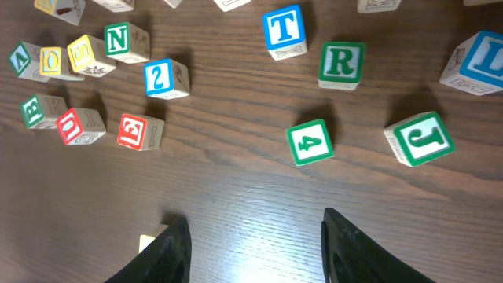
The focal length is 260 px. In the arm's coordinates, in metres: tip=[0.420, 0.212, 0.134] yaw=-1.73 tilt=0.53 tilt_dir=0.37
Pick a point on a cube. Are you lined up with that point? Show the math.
Cube: pixel (472, 74)
Going straight down, the gripper lands at: (294, 183)
Offset right in the picture ≈ 0.119 m
Offset up in the picture ≈ 0.081 m
Picture right, in the arm's axes = (cos(yaw), sin(yaw)) = (cos(-1.73), sin(-1.73)) = (-0.159, -0.987)
Picture up, in the arm's axes = (-sin(yaw), cos(yaw)) = (0.987, -0.159)
Move = offset right × picture right + offset up × picture up = 0.119 × (-0.159, -0.987) + 0.081 × (0.987, -0.159) = (0.061, -0.130) m
New position = tip + move = (0.420, 0.212) + (0.061, -0.130) = (0.481, 0.082) m
Length of the move = √(0.061² + (-0.130)²) = 0.144 m
Lined up (within 0.02 m)? 0.144 ≥ 0.02, so no
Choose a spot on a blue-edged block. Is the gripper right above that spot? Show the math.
Blue-edged block: pixel (281, 20)
Going straight down, the gripper lands at: (294, 183)
Offset right in the picture ≈ -0.006 m
Offset up in the picture ≈ 0.131 m
Picture right, in the arm's axes = (cos(yaw), sin(yaw)) = (cos(-1.73), sin(-1.73)) = (-0.159, -0.987)
Picture up, in the arm's axes = (-sin(yaw), cos(yaw)) = (0.987, -0.159)
Move = offset right × picture right + offset up × picture up = -0.006 × (-0.159, -0.987) + 0.131 × (0.987, -0.159) = (0.130, -0.015) m
New position = tip + move = (0.420, 0.212) + (0.130, -0.015) = (0.550, 0.197) m
Length of the move = √(0.130² + (-0.015)²) = 0.131 m
Lined up (within 0.02 m)? 0.131 ≥ 0.02, so no
